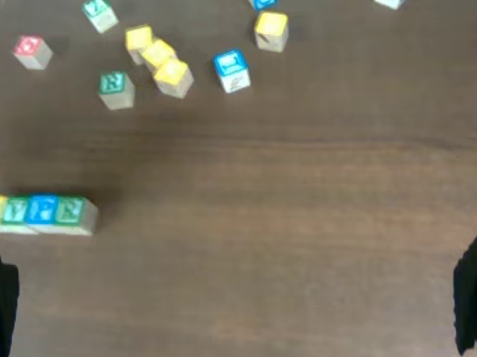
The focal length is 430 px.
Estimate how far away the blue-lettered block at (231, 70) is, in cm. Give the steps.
Physical size: about 4.3 cm
Edges: (225, 53), (239, 89)
Size in the image = sqrt((239 - 225)^2 + (89 - 53)^2) = 39 px
Depth = focal length * physical size / size in the image = 430 * 4.3 / 39 = 47.4 cm
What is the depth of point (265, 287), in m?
0.38
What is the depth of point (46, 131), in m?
0.52
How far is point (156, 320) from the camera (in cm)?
38.2
